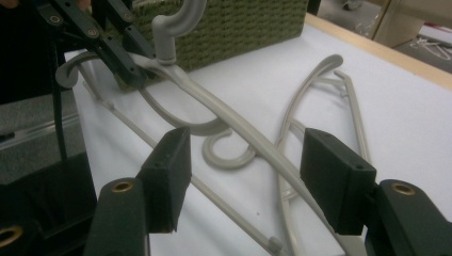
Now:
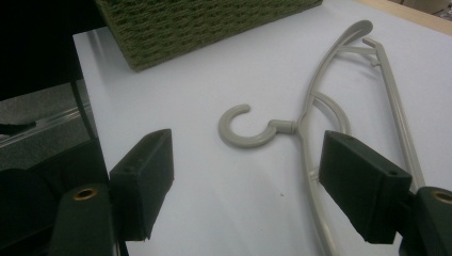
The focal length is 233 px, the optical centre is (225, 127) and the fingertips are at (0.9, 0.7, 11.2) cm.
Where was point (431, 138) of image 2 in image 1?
[389, 162]
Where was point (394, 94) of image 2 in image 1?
[359, 122]
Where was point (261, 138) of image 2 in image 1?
[242, 160]
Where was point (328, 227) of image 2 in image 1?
[296, 239]
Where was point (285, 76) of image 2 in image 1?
[264, 102]
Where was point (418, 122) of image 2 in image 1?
[378, 147]
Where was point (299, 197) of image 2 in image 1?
[272, 216]
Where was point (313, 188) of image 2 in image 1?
[285, 207]
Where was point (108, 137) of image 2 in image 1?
[96, 153]
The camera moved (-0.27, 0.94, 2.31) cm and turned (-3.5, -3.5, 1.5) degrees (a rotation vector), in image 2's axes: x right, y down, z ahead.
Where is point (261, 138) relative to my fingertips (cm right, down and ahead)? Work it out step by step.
Match in image 1: (242, 160)
Lens distortion: small
Corrected for the turn = (242, 160) rotated by (3.5, 3.5, -1.5) degrees = (257, 145)
Disparity in y = 145 − 138 = 7 px, too small to triangulate
Depth ≈ 23.9 cm
Right of the camera = (x − centre x) × depth / focal length = (261 − 225) × 23.9 / 233 = 3.7 cm
Down from the camera = (y − centre y) × depth / focal length = (138 − 127) × 23.9 / 233 = 1.1 cm
From the fingertips = (right, down, depth) − fingertips = (3.7, 1.1, 23.9) − (0.9, 0.7, 11.2) = (2.8, 0.4, 12.7) cm
Would the fingertips close on that exact spot? no
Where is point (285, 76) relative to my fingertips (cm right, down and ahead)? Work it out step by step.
Match in image 1: (264, 102)
Lens distortion: small
Corrected for the turn = (264, 102) rotated by (3.5, 3.5, -1.5) degrees = (278, 86)
Disparity in y = 86 − 76 = 10 px
Pixels from centre = 86 − 127 = -41 px
Depth = (focal length × move down − pixels from centre × move ahead) / disparity = (233 × 0.94 − (-41) × 2.31) / 10 = (219.02 − (-94.71)) / 10 = 313.73 / 10 = 31.4 cm
Right of the camera = (x − centre x) × depth / focal length = (285 − 225) × 31.4 / 233 = 8.1 cm
Down from the camera = (y − centre y) × depth / focal length = (76 − 127) × 31.4 / 233 = -6.9 cm
From the fingertips = (right, down, depth) − fingertips = (8.1, -6.9, 31.4) − (0.9, 0.7, 11.2) = (7.2, -7.6, 20.2) cm
Would the fingertips close on that exact spot? no
